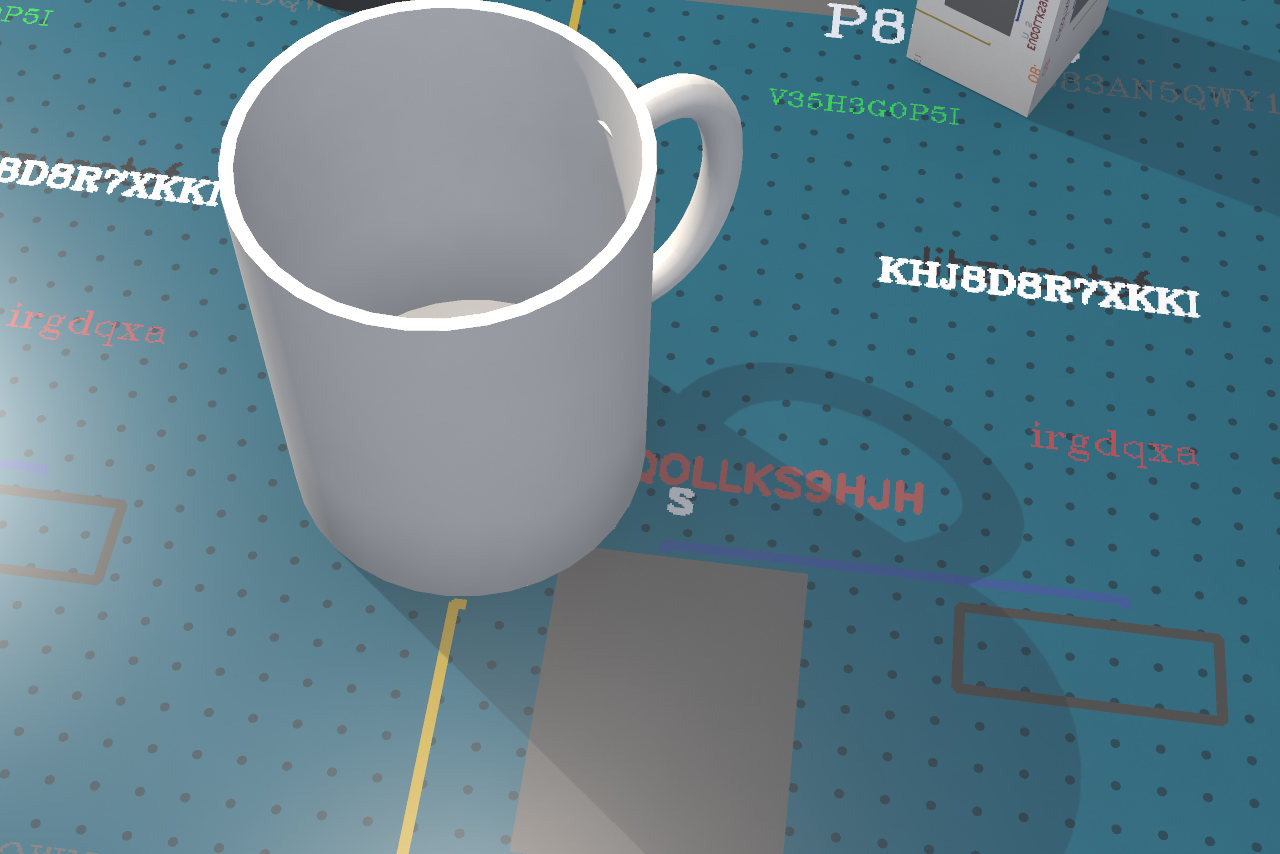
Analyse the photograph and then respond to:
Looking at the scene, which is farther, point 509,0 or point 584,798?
point 509,0

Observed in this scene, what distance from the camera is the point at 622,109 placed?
15.53 inches

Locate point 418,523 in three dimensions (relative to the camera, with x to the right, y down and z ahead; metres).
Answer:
(-0.051, 0.022, 0.419)

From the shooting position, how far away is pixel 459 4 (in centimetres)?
40.2

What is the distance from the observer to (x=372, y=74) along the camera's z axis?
1.356 feet

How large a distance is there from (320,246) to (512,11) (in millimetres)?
80

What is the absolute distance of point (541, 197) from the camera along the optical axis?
449 millimetres

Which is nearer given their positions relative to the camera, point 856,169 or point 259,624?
point 259,624

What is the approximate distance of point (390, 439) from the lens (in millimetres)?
390

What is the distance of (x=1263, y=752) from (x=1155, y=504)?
69 mm

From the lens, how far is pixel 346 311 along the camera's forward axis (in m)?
0.356

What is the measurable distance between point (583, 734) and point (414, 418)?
0.309 feet

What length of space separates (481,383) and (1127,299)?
0.212 meters

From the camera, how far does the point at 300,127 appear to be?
1.342ft

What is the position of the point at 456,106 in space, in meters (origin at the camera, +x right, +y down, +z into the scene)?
(-0.043, -0.075, 0.428)

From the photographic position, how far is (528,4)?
0.558 metres

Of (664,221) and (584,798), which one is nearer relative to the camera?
(584,798)

